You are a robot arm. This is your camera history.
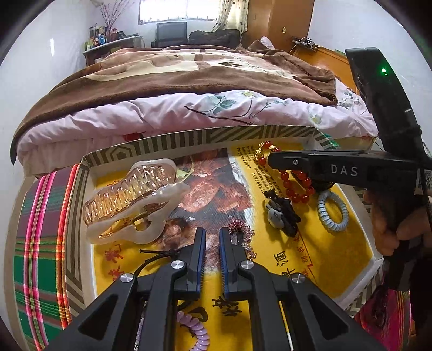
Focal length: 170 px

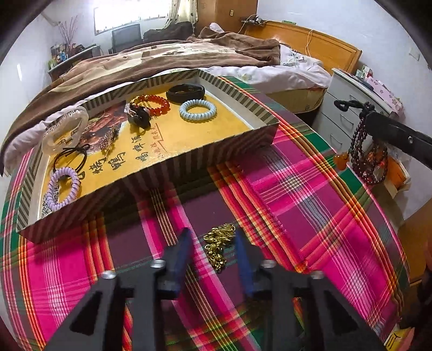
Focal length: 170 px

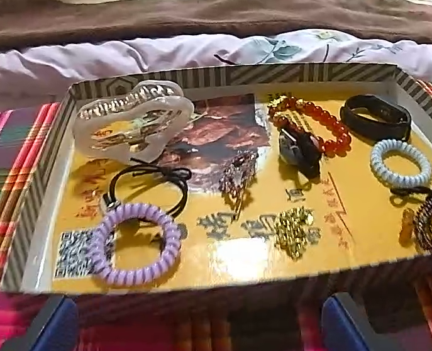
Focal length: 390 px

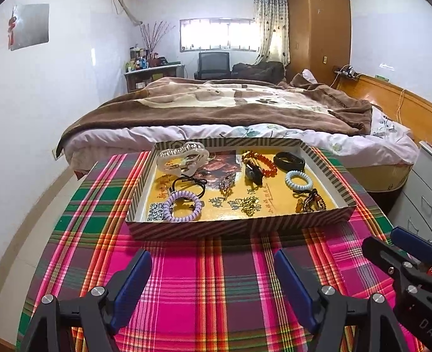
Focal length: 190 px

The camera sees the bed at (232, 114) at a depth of 83.5 cm.
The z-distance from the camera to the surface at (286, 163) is 35.3 cm.
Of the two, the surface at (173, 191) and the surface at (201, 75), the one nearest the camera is the surface at (173, 191).
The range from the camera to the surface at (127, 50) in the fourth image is 207.0 cm.
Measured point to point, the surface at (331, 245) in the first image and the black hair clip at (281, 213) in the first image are 7.7 cm apart.
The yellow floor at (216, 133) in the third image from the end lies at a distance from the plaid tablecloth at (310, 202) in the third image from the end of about 13.7 cm.
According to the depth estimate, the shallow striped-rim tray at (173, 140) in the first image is 17.4 cm from the camera.
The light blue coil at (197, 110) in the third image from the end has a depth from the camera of 22.6 cm.
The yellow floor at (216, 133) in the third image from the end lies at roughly 19.8 cm from the camera.
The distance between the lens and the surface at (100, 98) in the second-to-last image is 35.0 cm.
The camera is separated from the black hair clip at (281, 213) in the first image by 13.7 cm.
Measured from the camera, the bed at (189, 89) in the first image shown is 43.2 cm away.
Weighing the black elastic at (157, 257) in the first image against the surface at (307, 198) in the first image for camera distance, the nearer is the black elastic at (157, 257) in the first image.
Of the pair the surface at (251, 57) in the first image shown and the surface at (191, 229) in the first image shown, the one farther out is the surface at (251, 57) in the first image shown.
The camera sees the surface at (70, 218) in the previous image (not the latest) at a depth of 25.1 cm.
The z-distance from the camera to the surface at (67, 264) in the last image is 18.4 cm.
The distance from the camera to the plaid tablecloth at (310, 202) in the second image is 15.1 cm.
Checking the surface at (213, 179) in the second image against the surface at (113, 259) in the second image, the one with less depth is the surface at (113, 259) in the second image.
